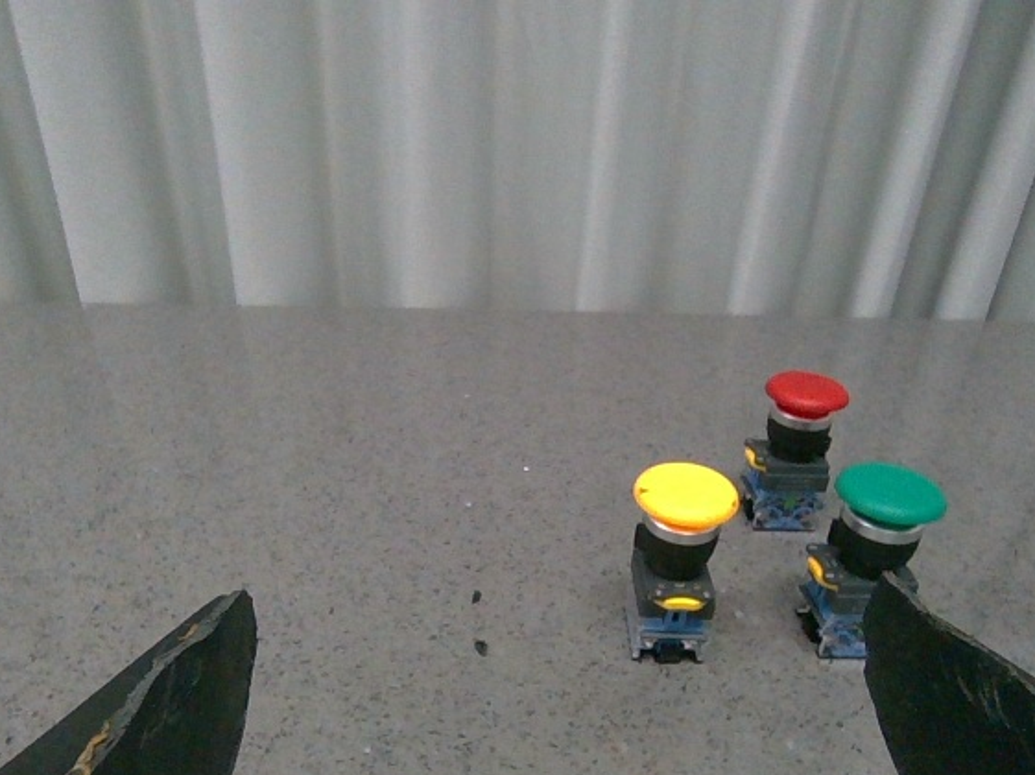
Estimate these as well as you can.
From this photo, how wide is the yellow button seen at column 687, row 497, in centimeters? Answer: 3.7 centimeters
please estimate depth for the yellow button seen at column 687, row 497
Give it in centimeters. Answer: 27.3 centimeters
